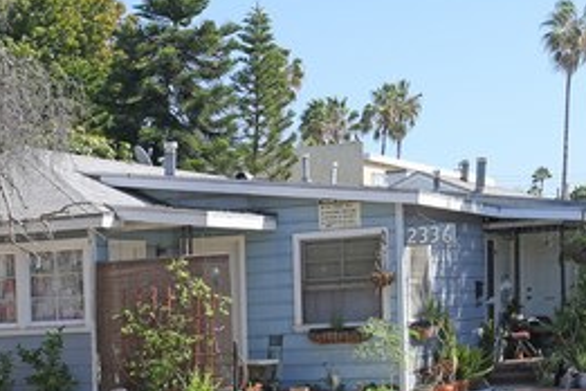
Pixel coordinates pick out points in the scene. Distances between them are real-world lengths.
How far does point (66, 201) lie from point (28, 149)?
1.51 m

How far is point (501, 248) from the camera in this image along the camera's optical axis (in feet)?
76.7

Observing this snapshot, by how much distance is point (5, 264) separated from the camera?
61.3 feet

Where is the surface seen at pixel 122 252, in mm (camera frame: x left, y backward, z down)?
(2471, -19047, 827)

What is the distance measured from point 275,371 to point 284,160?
2790 centimetres

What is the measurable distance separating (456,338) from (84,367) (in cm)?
613

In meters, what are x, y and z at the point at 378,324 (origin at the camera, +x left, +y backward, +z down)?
(-1.18, -18.42, 1.79)

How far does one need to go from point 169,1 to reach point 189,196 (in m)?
25.1

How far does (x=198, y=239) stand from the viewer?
19706 mm

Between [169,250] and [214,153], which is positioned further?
[214,153]

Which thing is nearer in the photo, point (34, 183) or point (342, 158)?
point (34, 183)

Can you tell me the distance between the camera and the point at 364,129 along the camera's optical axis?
79.8 meters

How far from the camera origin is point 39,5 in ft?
153

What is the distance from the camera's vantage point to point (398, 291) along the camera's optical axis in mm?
18505

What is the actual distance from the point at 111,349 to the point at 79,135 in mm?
13674

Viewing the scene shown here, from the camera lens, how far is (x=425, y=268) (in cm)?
1955

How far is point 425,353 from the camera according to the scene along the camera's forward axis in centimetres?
1950

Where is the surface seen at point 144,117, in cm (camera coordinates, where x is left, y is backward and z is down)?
(491, -4380, -257)

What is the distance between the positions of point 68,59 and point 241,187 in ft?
91.3

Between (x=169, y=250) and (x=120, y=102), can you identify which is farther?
(x=120, y=102)

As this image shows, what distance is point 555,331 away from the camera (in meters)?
21.2
